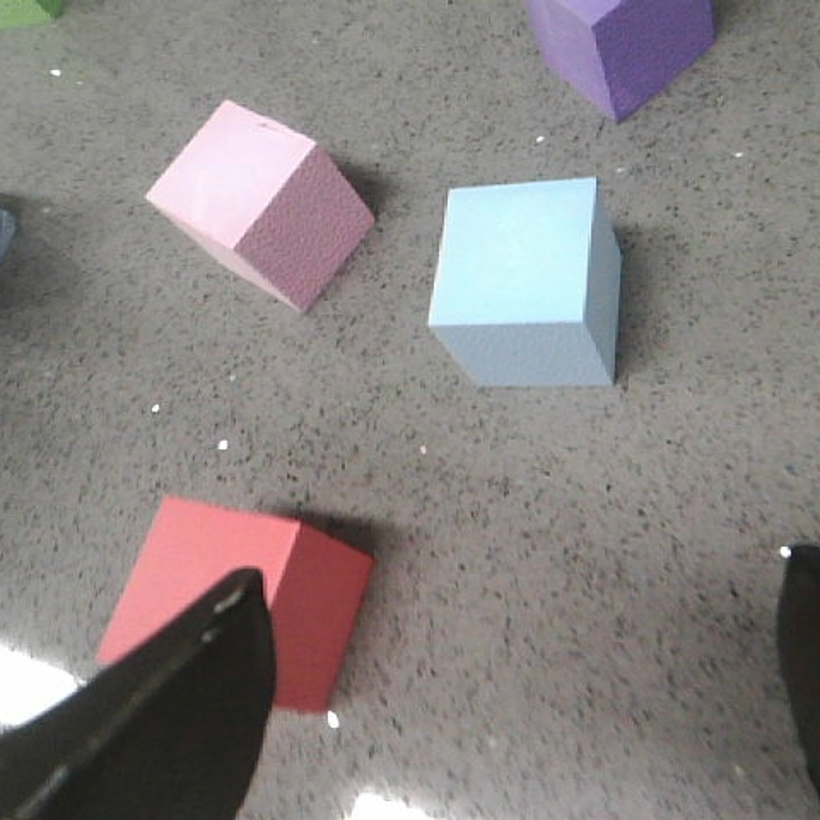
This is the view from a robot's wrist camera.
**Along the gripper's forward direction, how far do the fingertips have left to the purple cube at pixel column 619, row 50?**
11.5 inches.

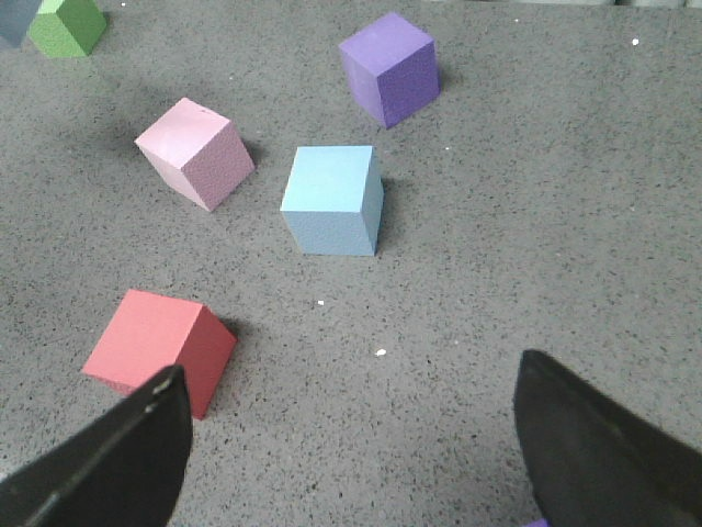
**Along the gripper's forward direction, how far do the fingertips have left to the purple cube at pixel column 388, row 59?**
14.8 inches.

